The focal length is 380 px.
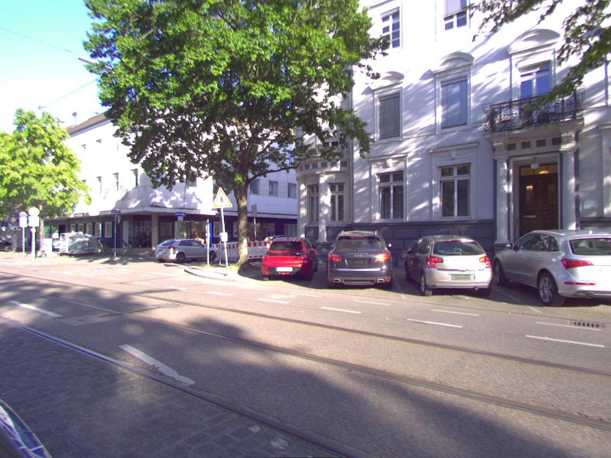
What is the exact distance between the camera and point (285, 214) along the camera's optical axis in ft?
126

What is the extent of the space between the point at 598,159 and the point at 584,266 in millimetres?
6989

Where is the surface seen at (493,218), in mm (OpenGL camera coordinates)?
(7183, 380, -14516)

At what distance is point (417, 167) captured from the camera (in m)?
16.3

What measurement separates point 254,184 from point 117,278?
685 centimetres

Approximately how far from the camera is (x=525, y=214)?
51.2 feet

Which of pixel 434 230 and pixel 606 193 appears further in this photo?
pixel 434 230

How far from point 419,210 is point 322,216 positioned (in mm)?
5137

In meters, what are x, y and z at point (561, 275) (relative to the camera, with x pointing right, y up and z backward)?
(5.42, -0.96, -8.05)

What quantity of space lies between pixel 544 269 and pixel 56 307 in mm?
11344

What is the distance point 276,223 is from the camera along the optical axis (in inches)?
1469

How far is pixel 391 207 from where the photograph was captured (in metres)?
17.2

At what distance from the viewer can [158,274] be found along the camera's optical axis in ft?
59.1

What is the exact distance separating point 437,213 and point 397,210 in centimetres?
354

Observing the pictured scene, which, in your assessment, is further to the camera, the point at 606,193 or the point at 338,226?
the point at 338,226

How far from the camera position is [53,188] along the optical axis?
27302 millimetres

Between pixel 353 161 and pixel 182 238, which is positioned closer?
pixel 353 161

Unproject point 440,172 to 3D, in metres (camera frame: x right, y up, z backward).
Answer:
(5.64, 2.30, -15.92)

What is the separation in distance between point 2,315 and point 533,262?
1184 centimetres

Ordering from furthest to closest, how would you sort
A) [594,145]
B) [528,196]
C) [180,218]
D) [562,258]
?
[180,218] > [528,196] > [594,145] > [562,258]

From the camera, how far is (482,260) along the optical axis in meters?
9.30

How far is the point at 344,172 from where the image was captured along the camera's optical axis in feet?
62.9

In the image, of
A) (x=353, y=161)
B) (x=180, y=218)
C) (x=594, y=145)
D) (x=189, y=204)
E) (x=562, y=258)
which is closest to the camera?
(x=562, y=258)
